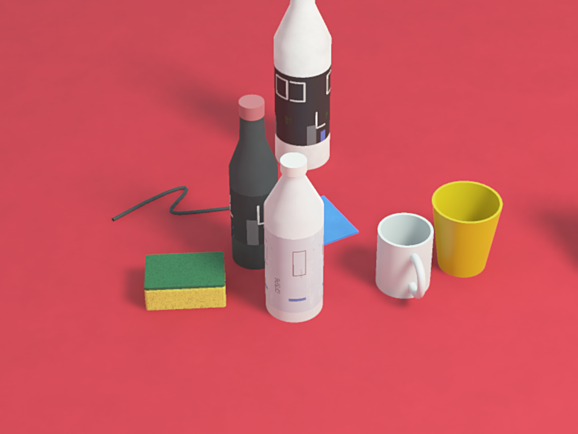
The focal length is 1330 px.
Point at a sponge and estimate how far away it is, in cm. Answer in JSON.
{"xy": [185, 281], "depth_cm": 159.8}
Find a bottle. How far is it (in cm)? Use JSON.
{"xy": [293, 244], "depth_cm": 152.2}
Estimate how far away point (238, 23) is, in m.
2.167
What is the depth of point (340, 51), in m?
2.094
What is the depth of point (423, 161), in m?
1.857
